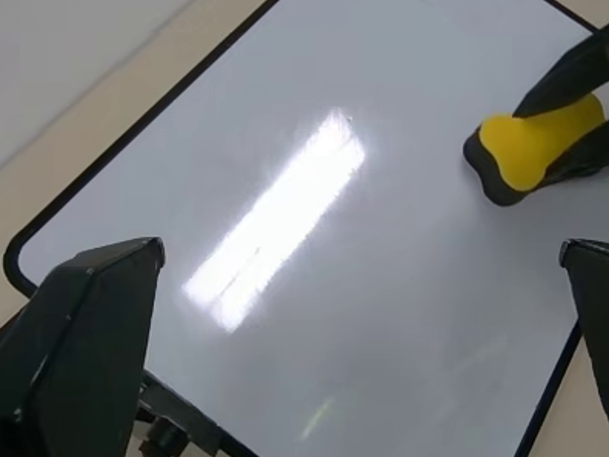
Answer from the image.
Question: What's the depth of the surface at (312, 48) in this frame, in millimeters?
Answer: 286 mm.

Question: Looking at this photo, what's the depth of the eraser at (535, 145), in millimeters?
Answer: 259 mm.

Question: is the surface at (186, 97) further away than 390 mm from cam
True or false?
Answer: False.

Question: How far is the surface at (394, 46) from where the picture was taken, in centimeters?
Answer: 29.2 cm.

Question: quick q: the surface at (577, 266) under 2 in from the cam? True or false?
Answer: False.

